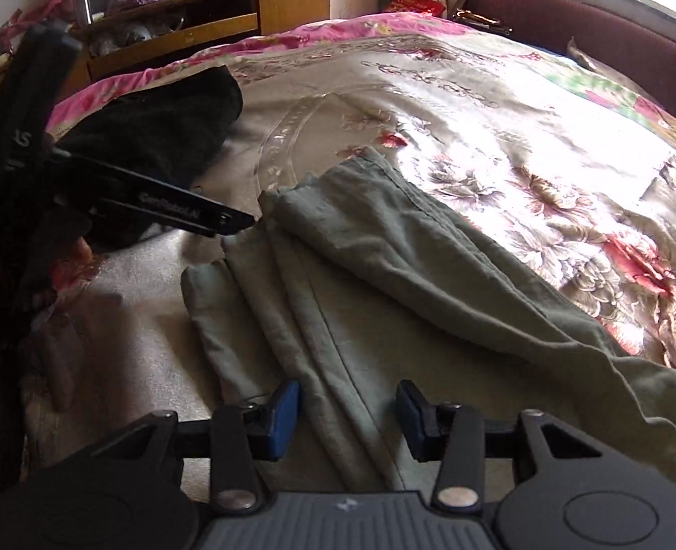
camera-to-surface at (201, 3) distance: 106.4cm
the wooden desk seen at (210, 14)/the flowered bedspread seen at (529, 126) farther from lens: the wooden desk
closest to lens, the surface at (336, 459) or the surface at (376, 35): the surface at (336, 459)
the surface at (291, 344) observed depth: 15.5cm
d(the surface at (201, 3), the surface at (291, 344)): 146.2cm
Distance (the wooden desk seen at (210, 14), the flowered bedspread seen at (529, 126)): 125.9cm
